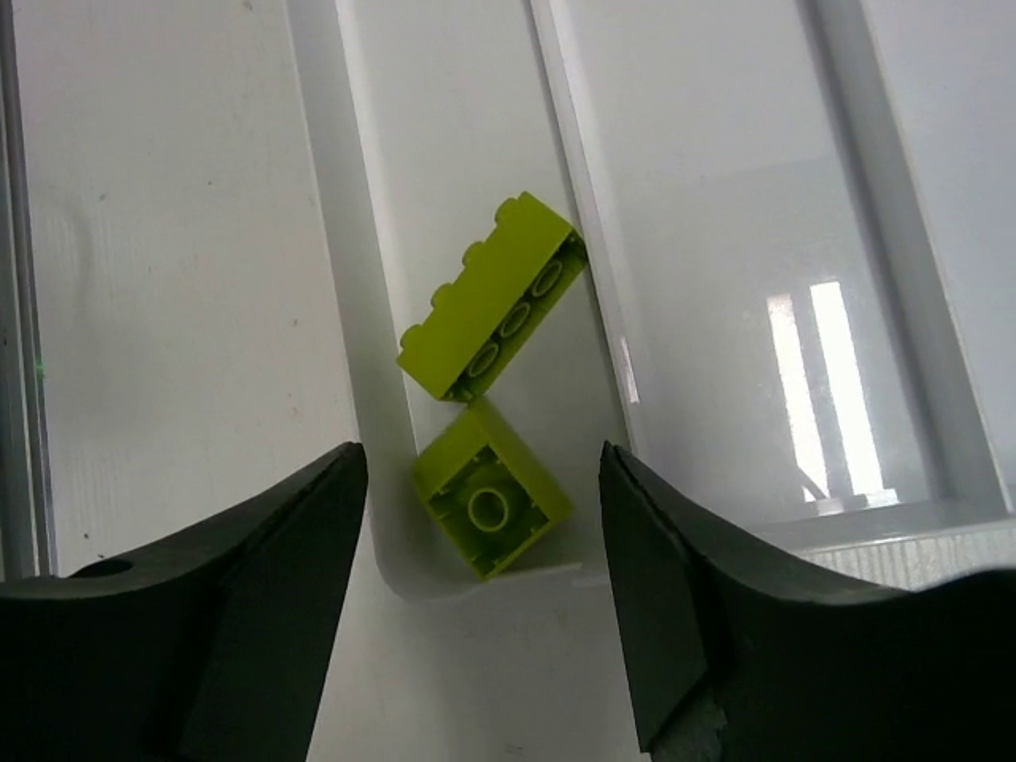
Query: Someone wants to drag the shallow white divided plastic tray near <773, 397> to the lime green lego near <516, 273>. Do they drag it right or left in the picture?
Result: Left.
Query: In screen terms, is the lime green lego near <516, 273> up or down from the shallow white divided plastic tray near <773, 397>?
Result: Up.
